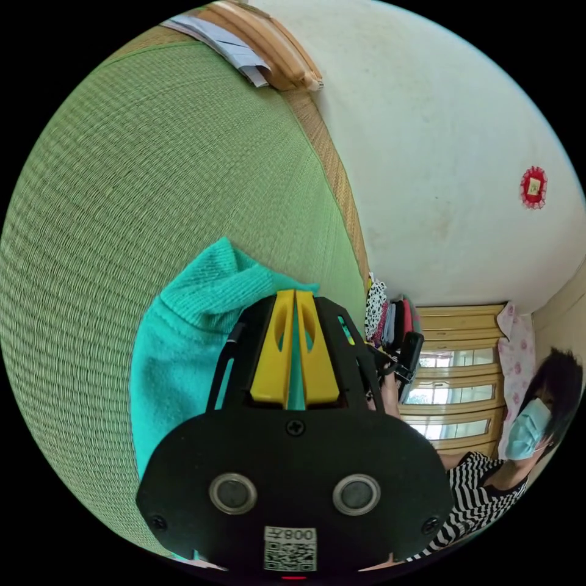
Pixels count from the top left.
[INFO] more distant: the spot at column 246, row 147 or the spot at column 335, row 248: spot at column 335, row 248
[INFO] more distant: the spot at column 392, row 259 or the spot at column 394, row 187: spot at column 392, row 259
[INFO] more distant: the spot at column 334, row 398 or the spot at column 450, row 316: spot at column 450, row 316
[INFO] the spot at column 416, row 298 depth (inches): 57.7
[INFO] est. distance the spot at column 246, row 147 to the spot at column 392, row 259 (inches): 46.2
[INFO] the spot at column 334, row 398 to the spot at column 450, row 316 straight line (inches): 80.5
